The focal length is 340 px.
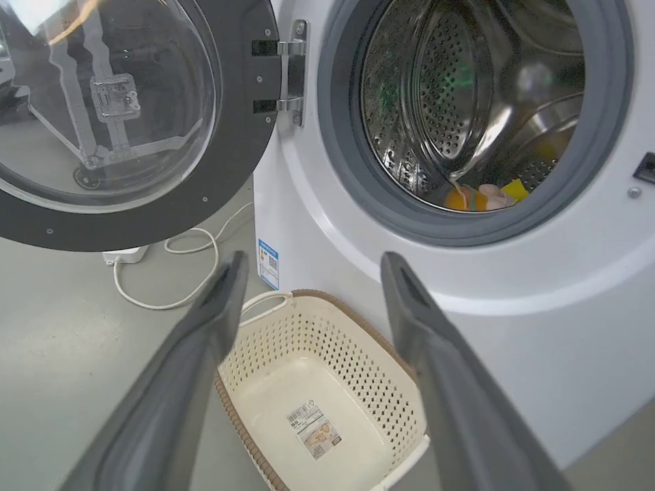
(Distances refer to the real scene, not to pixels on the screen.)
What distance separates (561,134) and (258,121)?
20.81 inches

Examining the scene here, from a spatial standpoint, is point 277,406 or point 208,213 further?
point 277,406

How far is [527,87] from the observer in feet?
2.054

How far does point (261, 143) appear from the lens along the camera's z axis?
49.9 centimetres

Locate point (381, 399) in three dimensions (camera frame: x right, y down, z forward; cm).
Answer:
(8.6, 24.7, 54.2)

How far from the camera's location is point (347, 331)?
0.572 m

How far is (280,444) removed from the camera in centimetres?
52.0

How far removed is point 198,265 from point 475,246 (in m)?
0.683

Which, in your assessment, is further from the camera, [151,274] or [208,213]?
[151,274]

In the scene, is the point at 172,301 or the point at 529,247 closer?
the point at 529,247

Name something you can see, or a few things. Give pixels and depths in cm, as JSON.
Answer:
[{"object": "door", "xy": [76, 225], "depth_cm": 42.9}]

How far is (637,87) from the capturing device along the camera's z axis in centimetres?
25.4

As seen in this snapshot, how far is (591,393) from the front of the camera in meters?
0.345

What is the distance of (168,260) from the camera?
2.814 ft

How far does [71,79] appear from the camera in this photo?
30.3 centimetres

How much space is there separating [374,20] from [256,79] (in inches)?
6.67

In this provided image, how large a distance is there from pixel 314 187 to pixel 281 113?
12.8 centimetres

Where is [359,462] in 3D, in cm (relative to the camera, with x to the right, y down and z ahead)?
(5.0, 33.6, 51.7)
